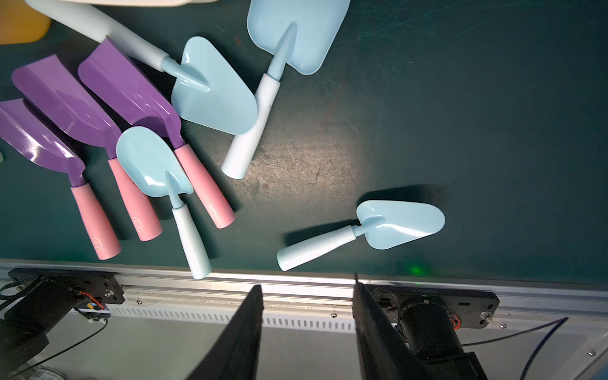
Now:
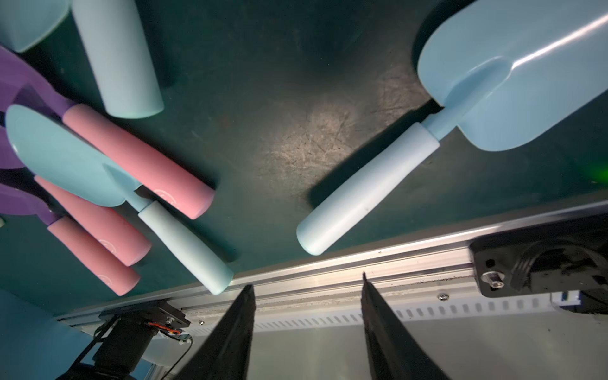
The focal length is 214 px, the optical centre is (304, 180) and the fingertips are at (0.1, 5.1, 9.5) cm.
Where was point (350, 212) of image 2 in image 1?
[308, 253]
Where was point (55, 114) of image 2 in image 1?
[171, 145]
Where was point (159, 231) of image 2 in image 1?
[181, 225]
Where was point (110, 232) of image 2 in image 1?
[142, 213]
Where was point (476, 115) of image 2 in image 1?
[372, 232]
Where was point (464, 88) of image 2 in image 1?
[370, 220]
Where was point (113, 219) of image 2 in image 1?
[147, 204]
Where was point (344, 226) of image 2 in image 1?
[302, 260]
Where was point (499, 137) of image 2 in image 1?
[378, 243]
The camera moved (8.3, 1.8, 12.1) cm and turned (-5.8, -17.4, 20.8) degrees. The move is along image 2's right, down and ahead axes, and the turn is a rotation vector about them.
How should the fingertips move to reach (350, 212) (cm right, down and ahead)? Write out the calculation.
In image 1: (308, 253)
Lens distortion: small
Without the rotation = (308, 253) rotated by (5.8, 17.4, -20.8) degrees = (397, 216)
Shift in x = 397 − 350 = 47 px
Pixels from centre = 397 − 304 = 93 px
Depth = (focal length × move right − pixels from centre × move ahead) ÷ shift = (214 × 8.3 − 93 × 12.1) ÷ 47 = (1776.2 − 1125.3) ÷ 47 = 650.9 ÷ 47 = 13.8 cm
Right of the camera ≈ 3.0 cm
Down from the camera ≈ 1.9 cm
From the fingertips = (right, down, depth) − fingertips = (3.0, 1.9, 13.8) − (0.1, 5.1, 9.5) = (2.9, -3.2, 4.3) cm
Would closing now pinch that exact spot? no
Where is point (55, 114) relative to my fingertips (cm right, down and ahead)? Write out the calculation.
In image 1: (171, 145)
Lens distortion: small
Without the rotation = (171, 145) rotated by (5.8, 17.4, -20.8) degrees = (240, 162)
Shift in x = 240 − 55 = 185 px
Pixels from centre = 240 − 304 = -64 px
Depth = (focal length × move right − pixels from centre × move ahead) ÷ shift = (214 × 8.3 − (-64) × 12.1) ÷ 185 = (1776.2 − (-774.4)) ÷ 185 = 2550.6 ÷ 185 = 13.8 cm
Right of the camera ≈ -16.2 cm
Down from the camera ≈ -3.9 cm
From the fingertips = (right, down, depth) − fingertips = (-16.2, -3.9, 13.8) − (0.1, 5.1, 9.5) = (-16.3, -9.0, 4.3) cm
Would closing now pinch that exact spot? no
